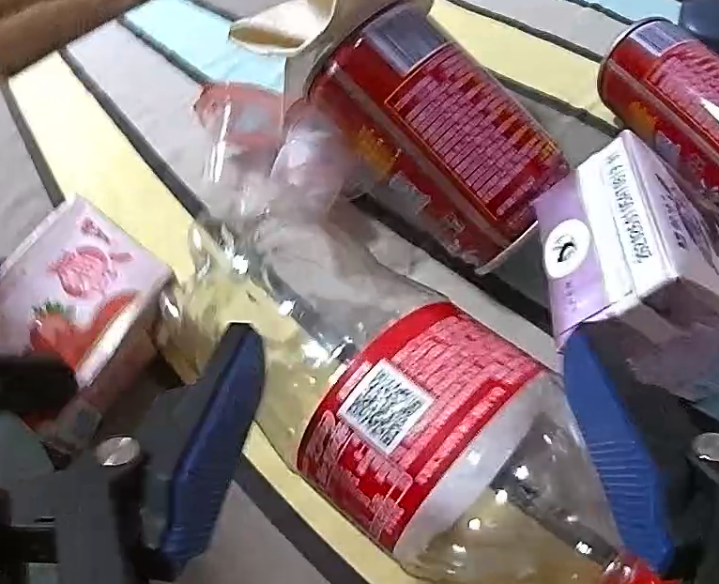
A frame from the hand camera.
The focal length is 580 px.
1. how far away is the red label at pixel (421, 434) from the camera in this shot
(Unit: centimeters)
I'd say 11.0 cm.
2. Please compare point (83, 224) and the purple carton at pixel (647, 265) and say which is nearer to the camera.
That's the purple carton at pixel (647, 265).
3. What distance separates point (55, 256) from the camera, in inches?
Roughly 7.2 in from the viewpoint.
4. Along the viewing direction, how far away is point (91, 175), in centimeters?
The depth is 26.1 cm.
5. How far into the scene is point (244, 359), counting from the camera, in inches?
Somewhere near 4.3 in.
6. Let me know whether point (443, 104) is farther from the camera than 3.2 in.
Yes.
